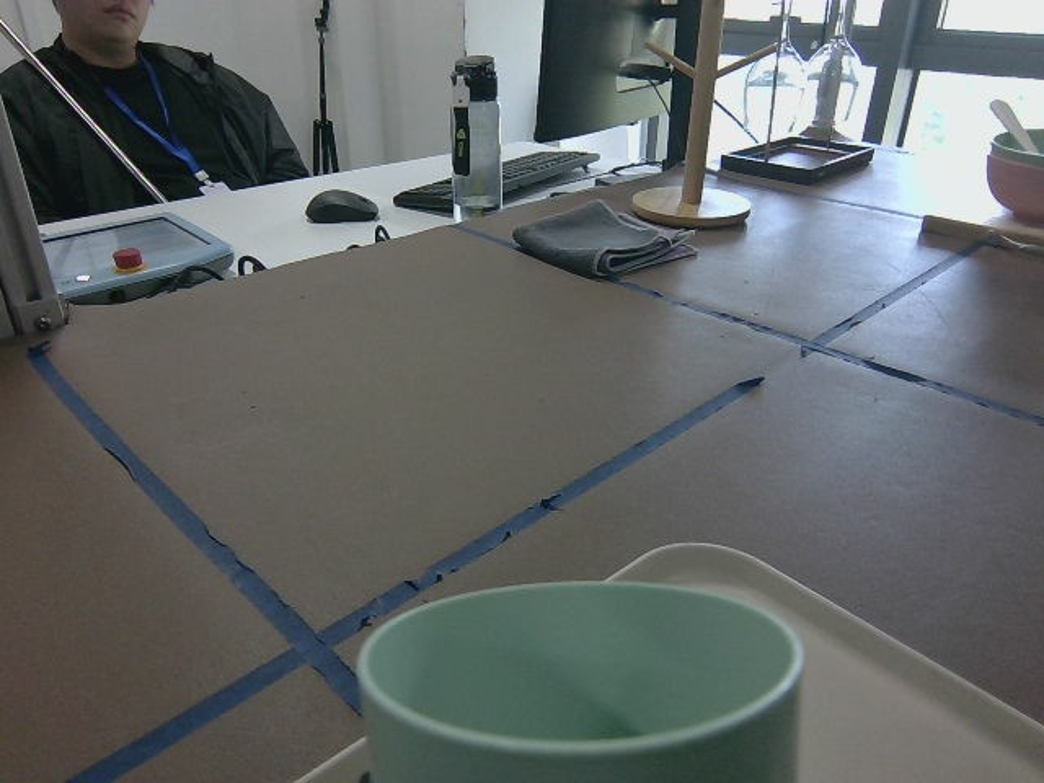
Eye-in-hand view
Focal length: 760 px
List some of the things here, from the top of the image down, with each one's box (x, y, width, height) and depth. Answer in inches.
black computer monitor: [533, 0, 167, 160]; 41.4 in
clear water bottle: [450, 55, 52, 165]; 40.7 in
white spoon: [990, 100, 51, 55]; 31.3 in
black tray: [721, 137, 153, 47]; 40.2 in
black keyboard: [393, 150, 207, 64]; 53.6 in
pink bowl: [987, 153, 57, 70]; 28.9 in
black computer mouse: [305, 189, 73, 34]; 45.0 in
gray cloth: [512, 199, 185, 78]; 27.4 in
beige tray: [299, 545, 745, 238]; 10.2 in
light green cup: [357, 582, 446, 201]; 6.8 in

